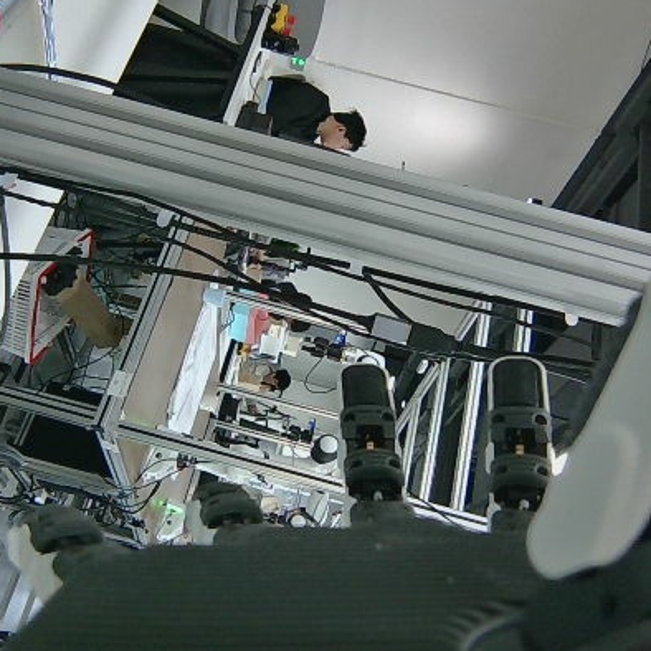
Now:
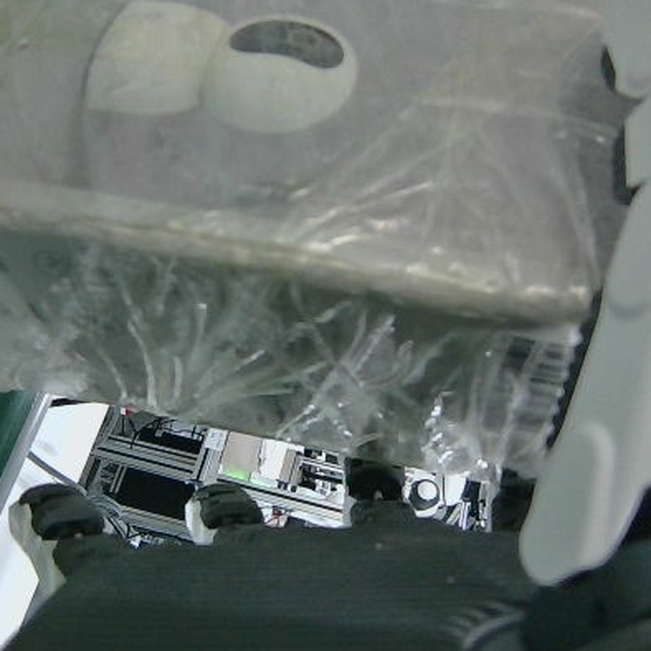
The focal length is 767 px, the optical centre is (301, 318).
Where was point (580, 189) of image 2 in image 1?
out of view
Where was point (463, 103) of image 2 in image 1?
out of view
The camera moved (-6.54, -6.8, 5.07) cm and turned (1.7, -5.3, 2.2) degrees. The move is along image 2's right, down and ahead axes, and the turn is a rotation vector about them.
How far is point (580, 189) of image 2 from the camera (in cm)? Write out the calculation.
Match in image 1: out of view, so can't triangulate
Depth: about 11.6 cm
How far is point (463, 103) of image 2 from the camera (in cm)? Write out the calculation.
Match in image 1: out of view, so can't triangulate
Depth: about 12.6 cm
